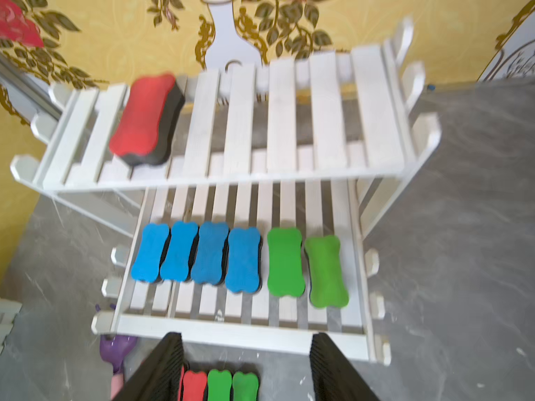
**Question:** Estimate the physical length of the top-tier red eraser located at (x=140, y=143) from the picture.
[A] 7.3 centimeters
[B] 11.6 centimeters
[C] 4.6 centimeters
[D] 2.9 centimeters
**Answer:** A

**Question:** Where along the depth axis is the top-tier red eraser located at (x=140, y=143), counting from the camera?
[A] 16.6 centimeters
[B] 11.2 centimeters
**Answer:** A

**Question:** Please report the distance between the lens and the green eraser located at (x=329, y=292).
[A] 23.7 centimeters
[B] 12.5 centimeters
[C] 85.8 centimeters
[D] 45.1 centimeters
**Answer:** A

